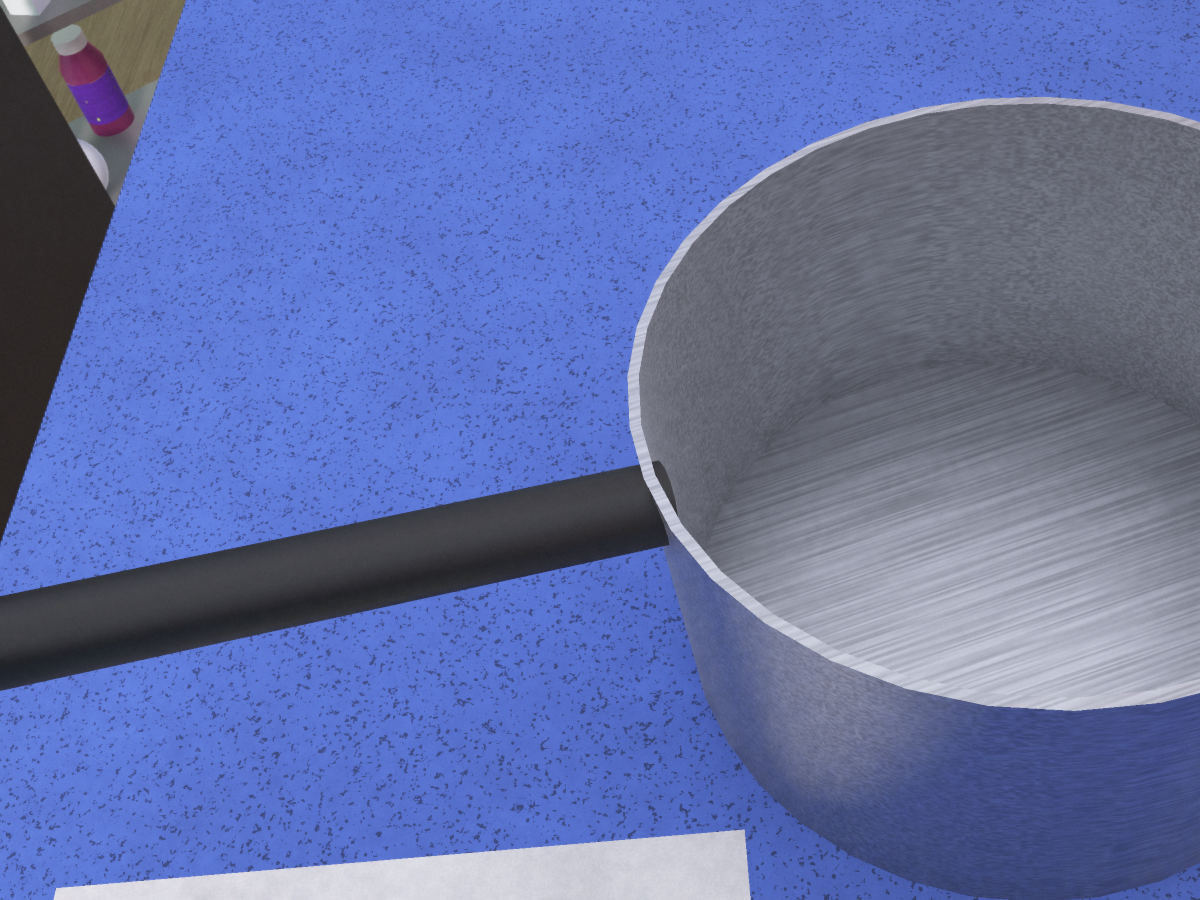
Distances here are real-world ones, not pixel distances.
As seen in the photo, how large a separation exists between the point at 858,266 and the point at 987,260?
0.141 ft

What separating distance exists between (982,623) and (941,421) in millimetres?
81

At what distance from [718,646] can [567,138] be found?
1.045ft

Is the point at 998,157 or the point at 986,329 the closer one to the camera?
the point at 998,157

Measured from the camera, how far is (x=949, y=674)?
43.1 centimetres

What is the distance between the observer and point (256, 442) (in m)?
0.543

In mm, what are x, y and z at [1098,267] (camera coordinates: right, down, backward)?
(158, -58, -454)

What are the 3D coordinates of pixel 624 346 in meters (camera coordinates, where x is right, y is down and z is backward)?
(0.009, -0.039, -0.542)

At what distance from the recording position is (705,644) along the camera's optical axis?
382 millimetres

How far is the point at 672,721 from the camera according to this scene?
44.1 centimetres

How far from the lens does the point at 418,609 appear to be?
48.3 centimetres

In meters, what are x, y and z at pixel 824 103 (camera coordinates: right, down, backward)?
(0.095, -0.147, -0.609)

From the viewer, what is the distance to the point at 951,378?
0.501 meters

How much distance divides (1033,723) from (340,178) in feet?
1.395

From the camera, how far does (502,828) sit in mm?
429

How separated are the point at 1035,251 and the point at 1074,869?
0.194 meters

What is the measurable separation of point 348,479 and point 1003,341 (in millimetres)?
237

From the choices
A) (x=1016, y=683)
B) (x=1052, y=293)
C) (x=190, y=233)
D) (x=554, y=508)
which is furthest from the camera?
(x=190, y=233)

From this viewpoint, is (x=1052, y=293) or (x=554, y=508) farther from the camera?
(x=1052, y=293)

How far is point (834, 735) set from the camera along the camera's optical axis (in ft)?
1.137

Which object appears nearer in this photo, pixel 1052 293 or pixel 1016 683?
pixel 1016 683

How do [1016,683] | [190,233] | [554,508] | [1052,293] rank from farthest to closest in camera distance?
[190,233], [1052,293], [1016,683], [554,508]

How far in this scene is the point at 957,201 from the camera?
447 mm
